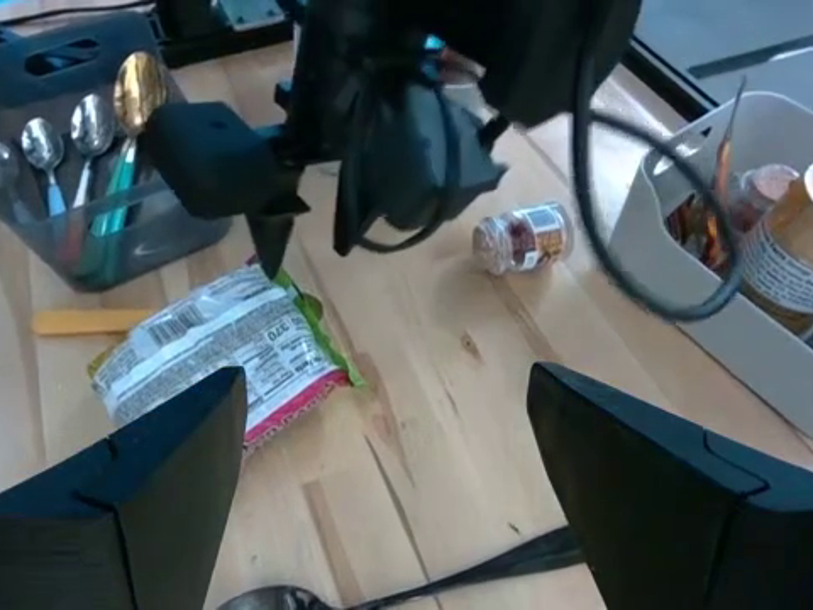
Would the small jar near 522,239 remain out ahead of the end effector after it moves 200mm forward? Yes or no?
yes
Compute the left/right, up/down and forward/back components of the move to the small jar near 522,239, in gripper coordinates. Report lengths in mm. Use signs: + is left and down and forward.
[-100, 31, 248]
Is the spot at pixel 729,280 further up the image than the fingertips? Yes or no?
yes
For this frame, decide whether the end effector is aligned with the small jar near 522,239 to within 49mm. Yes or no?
no
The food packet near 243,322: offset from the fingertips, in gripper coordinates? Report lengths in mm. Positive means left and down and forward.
[68, 62, 184]
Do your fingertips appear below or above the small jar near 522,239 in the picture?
below
